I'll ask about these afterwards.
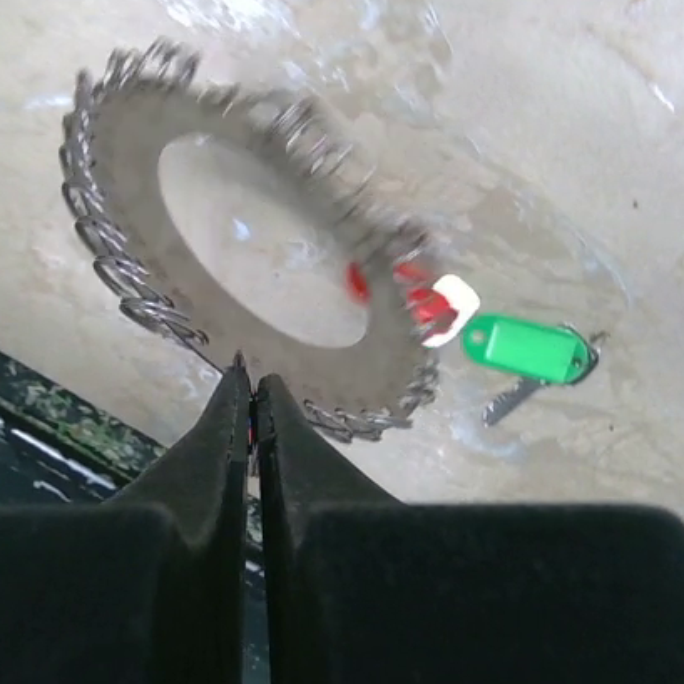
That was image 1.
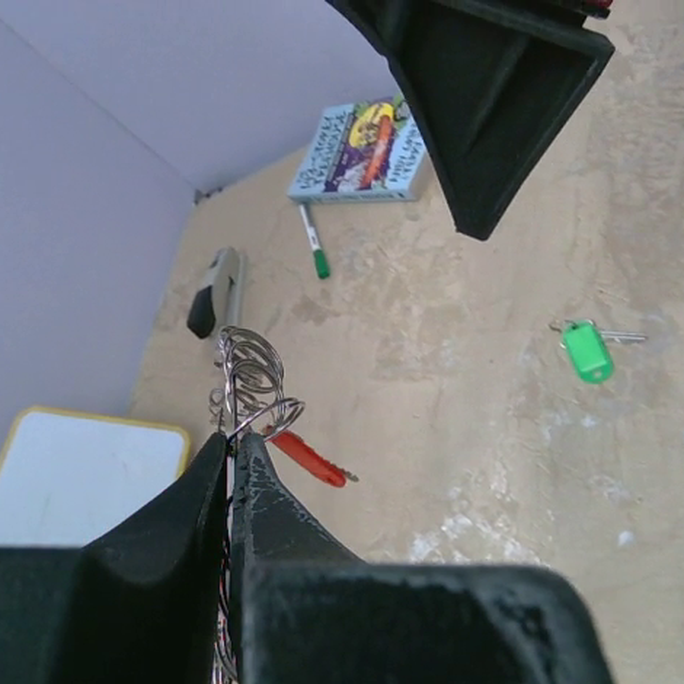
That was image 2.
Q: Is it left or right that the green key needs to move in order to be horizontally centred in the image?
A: Left
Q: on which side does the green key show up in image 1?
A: Right
